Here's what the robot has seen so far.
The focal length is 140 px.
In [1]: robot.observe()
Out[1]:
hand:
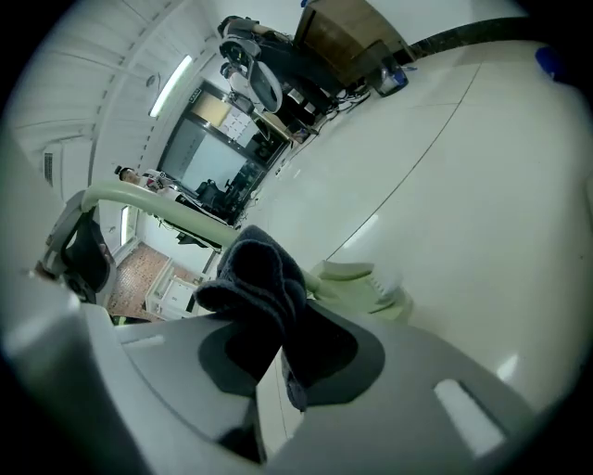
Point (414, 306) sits 0.14 m from the camera.
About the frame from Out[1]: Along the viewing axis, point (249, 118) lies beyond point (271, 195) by 1.30 m.
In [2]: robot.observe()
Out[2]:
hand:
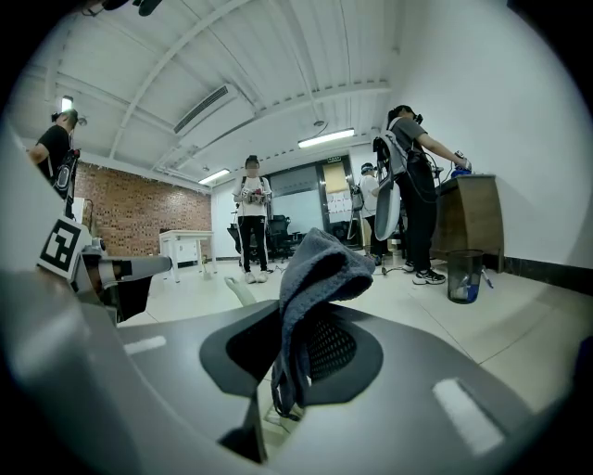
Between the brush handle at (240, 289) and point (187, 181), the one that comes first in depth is the brush handle at (240, 289).
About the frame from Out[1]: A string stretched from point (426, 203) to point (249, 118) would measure 3.66 m.
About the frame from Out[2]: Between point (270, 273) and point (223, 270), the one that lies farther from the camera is point (223, 270).
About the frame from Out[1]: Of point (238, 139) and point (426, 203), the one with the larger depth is point (238, 139).
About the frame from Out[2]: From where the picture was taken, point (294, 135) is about 2.98 m away.
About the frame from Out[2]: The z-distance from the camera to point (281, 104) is 1.99 m.
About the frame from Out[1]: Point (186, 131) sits 2.35 m from the camera.
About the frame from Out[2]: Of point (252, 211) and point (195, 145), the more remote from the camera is point (195, 145).
